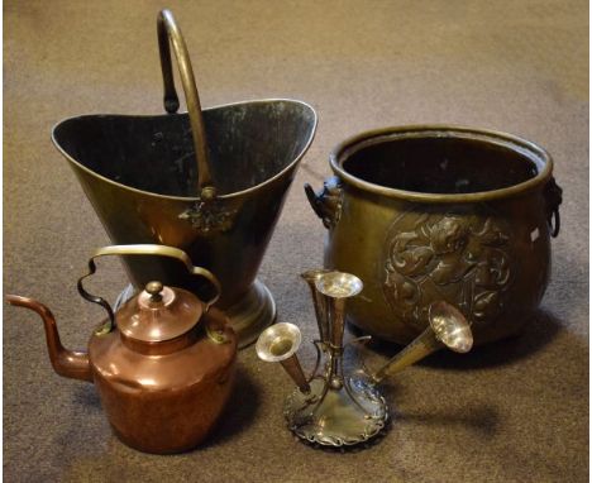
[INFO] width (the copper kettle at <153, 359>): 1 foot.
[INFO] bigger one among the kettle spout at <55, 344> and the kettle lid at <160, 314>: The kettle spout.
